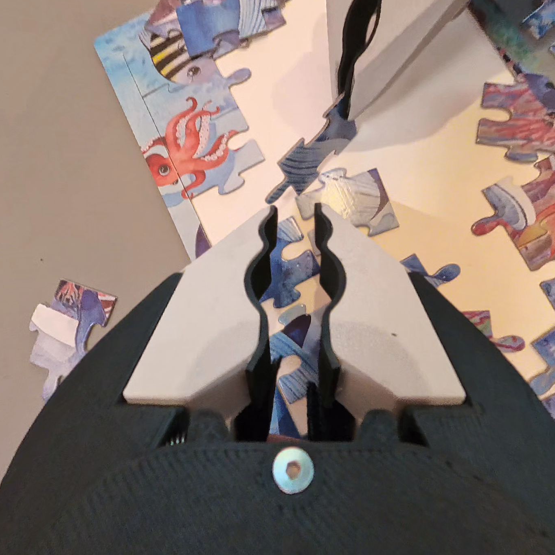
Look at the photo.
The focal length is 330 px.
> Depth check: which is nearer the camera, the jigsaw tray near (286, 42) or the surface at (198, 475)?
the surface at (198, 475)
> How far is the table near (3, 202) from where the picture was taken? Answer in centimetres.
20cm
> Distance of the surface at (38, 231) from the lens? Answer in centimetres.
19cm
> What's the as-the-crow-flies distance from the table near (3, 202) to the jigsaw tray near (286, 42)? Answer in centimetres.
19cm
